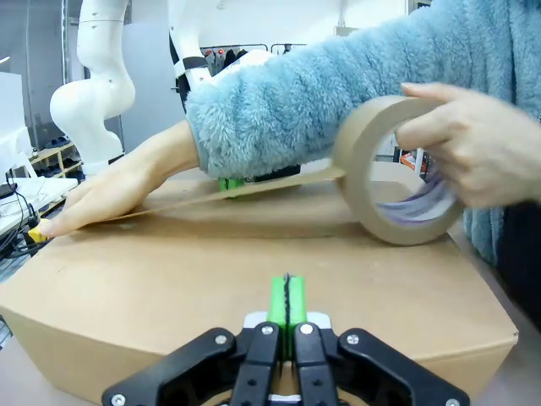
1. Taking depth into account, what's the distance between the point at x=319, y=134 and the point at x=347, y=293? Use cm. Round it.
16
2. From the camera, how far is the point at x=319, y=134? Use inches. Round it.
11
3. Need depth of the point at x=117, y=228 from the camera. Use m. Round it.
0.25
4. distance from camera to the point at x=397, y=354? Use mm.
87
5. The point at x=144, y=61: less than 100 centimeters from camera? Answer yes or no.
no
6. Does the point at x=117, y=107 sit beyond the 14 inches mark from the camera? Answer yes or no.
yes
